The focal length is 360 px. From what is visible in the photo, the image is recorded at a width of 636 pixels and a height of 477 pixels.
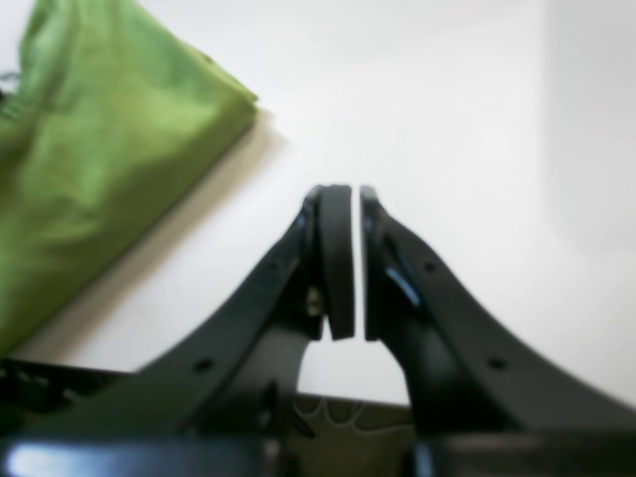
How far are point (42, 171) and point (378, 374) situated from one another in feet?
0.777

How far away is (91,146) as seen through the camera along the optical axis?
0.791ft

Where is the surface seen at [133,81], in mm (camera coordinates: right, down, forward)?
(-121, -104, 254)

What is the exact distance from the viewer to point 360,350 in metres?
0.202

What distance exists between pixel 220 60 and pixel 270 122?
62 mm

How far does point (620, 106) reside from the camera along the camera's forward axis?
0.214 meters

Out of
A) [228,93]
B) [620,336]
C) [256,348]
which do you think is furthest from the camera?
[228,93]

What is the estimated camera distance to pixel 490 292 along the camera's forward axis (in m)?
0.199

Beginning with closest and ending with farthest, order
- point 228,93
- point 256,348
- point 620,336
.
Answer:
point 256,348 < point 620,336 < point 228,93

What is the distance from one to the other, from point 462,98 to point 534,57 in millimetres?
58

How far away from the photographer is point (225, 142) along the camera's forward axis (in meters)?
0.241

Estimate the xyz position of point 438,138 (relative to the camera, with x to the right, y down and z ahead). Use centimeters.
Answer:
(7.8, -6.4, 22.6)

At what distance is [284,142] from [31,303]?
0.178 m

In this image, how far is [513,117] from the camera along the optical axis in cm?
22.2

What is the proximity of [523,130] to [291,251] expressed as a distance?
201mm

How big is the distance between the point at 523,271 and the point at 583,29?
17.7 cm

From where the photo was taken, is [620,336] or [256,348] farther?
[620,336]

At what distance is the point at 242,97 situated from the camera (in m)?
0.238

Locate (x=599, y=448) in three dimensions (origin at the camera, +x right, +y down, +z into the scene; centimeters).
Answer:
(2.9, 2.2, 3.5)

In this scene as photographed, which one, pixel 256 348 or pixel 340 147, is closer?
pixel 256 348

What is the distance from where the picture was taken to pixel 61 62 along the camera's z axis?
25.4cm

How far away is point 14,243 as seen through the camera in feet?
0.751
